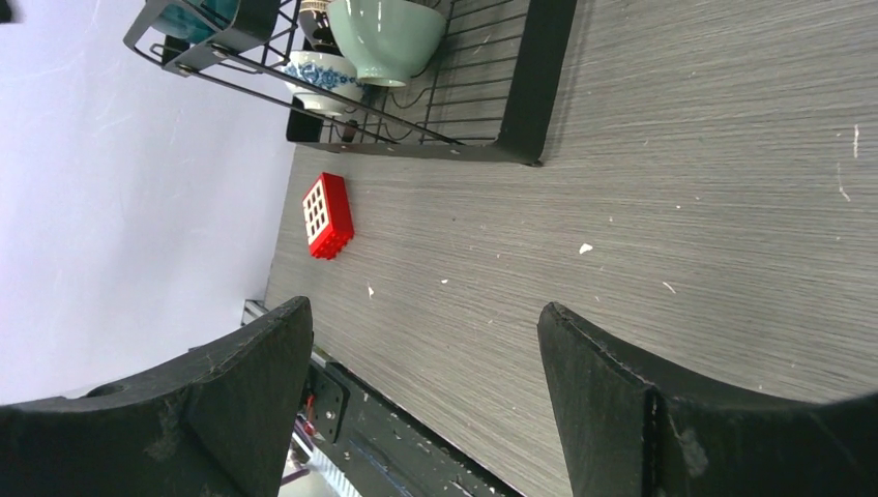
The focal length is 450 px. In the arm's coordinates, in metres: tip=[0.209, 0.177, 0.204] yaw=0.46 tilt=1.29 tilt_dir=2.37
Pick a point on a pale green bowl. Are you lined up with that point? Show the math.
Pale green bowl: pixel (388, 31)
Going straight down, the gripper lands at: (669, 337)
Offset right in the image ≈ -0.170 m
Offset up in the image ≈ 0.283 m
Image right, in the arm's axes = (cos(yaw), sin(yaw)) = (cos(0.46), sin(0.46)) = (0.896, 0.444)
Image up, in the arm's axes = (-sin(yaw), cos(yaw)) = (-0.444, 0.896)
Move = offset right × image right + offset up × image up = -0.170 × (0.896, 0.444) + 0.283 × (-0.444, 0.896) = (-0.278, 0.178) m
Goal = tip + move = (0.209, 0.177) + (-0.278, 0.178) = (-0.069, 0.355) m
Distance to move = √((-0.278)² + 0.178²) = 0.330 m
Lined up (within 0.02 m)? 0.330 ≥ 0.02, so no
